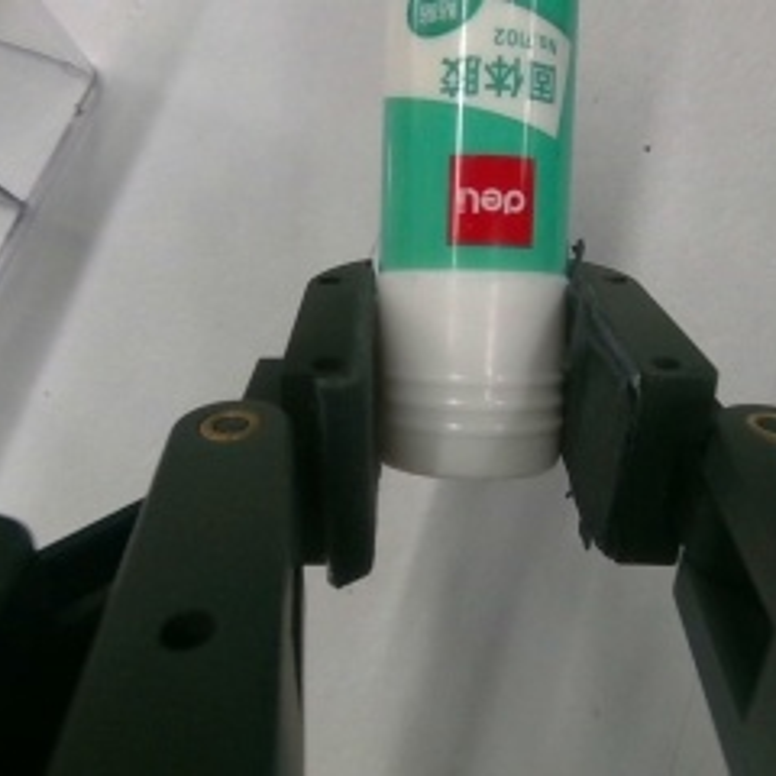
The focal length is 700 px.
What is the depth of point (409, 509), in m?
0.15
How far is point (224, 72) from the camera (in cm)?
17.8
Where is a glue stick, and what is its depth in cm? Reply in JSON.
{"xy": [480, 53], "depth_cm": 8.3}
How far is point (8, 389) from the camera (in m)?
0.17
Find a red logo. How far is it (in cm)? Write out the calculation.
Location: (489, 179)
Opposite edges: (493, 156), (493, 244)
Span in pixels = 244 − 156 = 88 px
Actual span ≈ 1.0 cm
Depth = focal length × actual span ÷ span in pixels = 700 × 1.0 ÷ 88 = 8.0 cm
